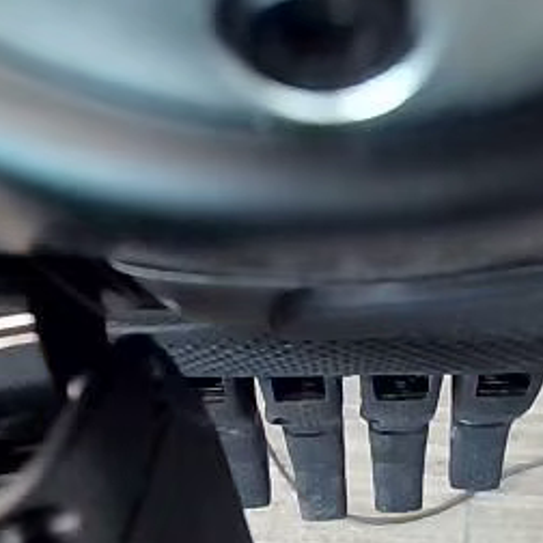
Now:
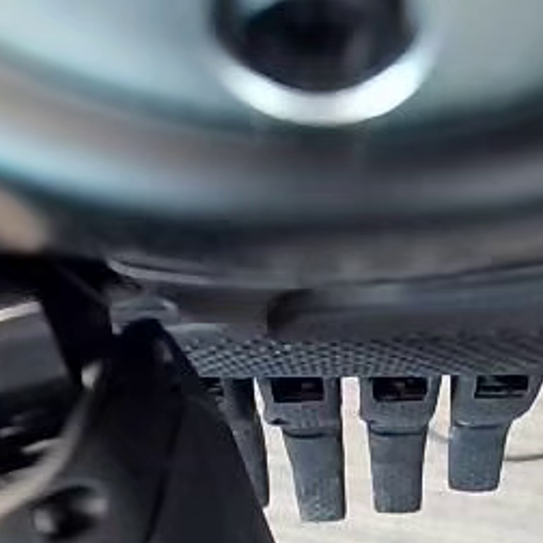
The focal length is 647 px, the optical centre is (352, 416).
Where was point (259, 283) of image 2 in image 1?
on the gripper
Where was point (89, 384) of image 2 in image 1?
on the gripper
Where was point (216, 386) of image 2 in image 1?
on the gripper
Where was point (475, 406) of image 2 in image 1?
on the gripper
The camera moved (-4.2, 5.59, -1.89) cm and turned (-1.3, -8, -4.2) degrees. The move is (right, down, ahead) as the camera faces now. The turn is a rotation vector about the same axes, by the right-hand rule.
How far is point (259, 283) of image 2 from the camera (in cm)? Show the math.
Match in image 1: it moves with the camera, so can't triangulate
Depth ≈ 6.4 cm
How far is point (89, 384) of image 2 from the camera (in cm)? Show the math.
Match in image 1: it moves with the camera, so can't triangulate
Depth ≈ 6.2 cm
